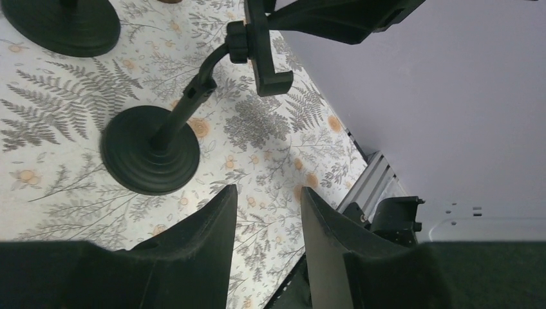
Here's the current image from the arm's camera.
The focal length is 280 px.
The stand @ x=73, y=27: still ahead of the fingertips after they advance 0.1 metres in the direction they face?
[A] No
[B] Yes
[B]
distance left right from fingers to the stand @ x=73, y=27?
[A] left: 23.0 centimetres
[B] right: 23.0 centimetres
[A]
